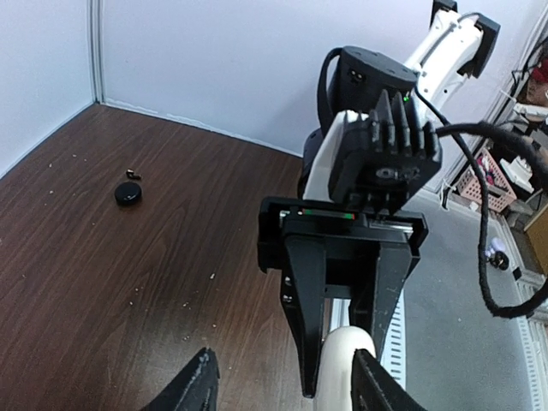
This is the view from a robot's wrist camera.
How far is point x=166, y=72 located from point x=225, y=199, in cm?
Looks like 40.0 centimeters.
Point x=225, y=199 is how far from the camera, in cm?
51.6 centimeters or so.
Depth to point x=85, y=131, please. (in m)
Roughly 0.560 meters.
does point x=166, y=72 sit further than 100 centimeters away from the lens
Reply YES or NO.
NO
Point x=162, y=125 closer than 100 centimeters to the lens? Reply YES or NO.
YES
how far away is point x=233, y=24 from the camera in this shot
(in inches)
It's roughly 20.9 inches from the lens.
